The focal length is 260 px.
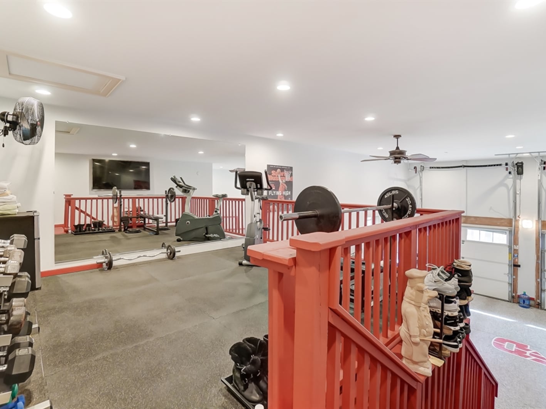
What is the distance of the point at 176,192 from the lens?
18.5 ft

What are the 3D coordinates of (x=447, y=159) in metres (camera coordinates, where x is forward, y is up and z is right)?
(9.66, 1.67, 6.51)

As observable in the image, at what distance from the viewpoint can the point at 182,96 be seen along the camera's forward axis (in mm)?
3339

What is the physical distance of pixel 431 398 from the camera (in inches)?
77.1

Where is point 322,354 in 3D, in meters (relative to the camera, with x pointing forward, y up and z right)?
(1.01, -0.58, 0.19)

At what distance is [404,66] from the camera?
2459 mm

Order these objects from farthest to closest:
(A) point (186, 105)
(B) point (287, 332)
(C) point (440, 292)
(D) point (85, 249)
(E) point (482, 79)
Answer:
(D) point (85, 249), (A) point (186, 105), (E) point (482, 79), (C) point (440, 292), (B) point (287, 332)

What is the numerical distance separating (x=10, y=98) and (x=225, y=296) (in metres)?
3.75

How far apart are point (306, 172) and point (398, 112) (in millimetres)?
3179

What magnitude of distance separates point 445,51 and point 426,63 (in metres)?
0.20

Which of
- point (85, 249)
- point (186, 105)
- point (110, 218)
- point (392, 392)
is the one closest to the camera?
point (392, 392)

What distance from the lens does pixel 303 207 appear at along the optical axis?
64.8 inches

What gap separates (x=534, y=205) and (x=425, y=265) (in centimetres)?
960

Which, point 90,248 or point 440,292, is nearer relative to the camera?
point 440,292

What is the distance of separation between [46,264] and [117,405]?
310 cm

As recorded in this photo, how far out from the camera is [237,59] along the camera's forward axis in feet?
7.78

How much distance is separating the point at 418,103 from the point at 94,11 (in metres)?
3.61

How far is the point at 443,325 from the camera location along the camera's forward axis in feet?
6.10

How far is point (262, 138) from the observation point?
19.7 feet

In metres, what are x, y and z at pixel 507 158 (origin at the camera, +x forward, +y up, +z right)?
(8.63, 1.55, 7.86)

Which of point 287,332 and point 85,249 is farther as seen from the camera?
point 85,249

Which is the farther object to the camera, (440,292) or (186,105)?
(186,105)

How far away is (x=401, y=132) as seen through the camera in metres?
5.36
